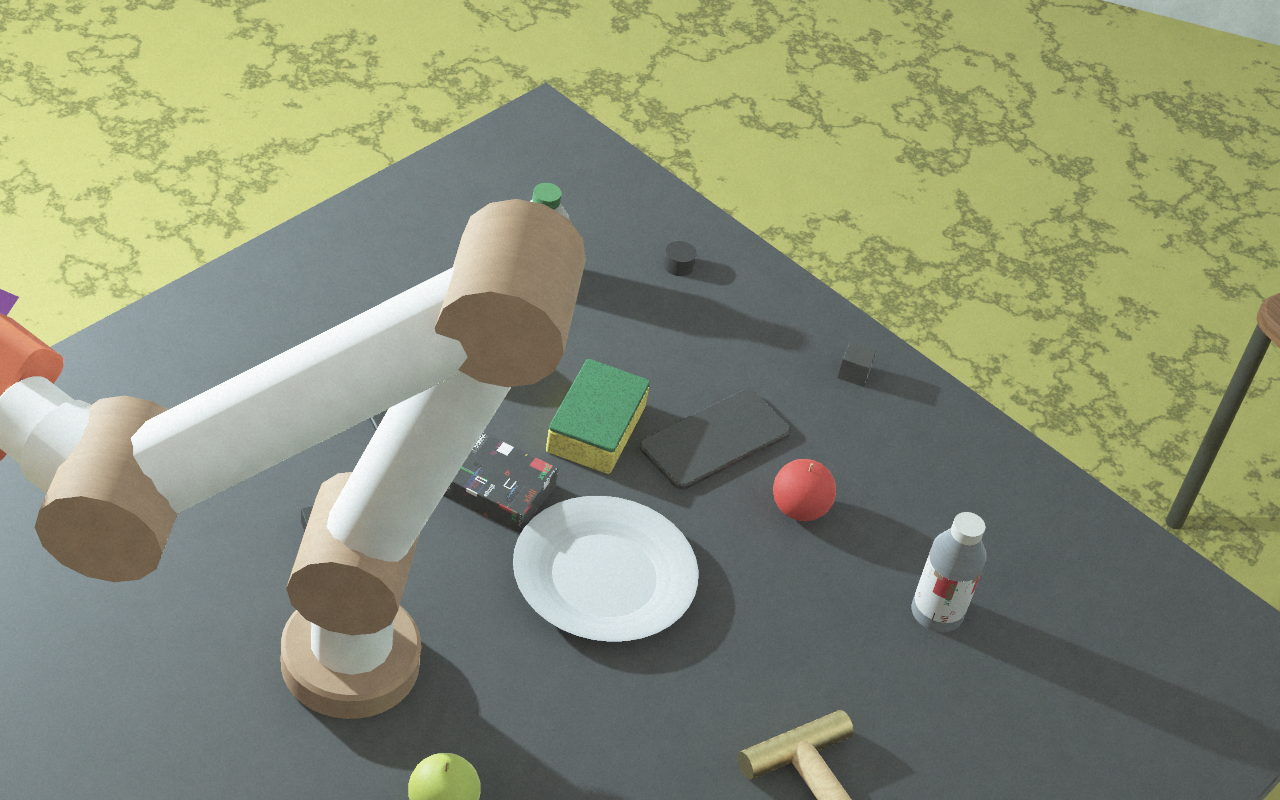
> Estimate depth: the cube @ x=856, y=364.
2.32 m.
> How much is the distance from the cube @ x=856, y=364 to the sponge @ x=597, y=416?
0.30 m.
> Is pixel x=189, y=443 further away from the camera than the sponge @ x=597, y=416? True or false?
False.
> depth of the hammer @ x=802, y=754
1.96 m.
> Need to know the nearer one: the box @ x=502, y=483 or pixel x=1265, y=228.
The box @ x=502, y=483.
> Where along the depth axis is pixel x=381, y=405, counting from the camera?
1.63 m.
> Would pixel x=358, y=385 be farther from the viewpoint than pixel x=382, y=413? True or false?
False.
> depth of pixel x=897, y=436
2.29 m.
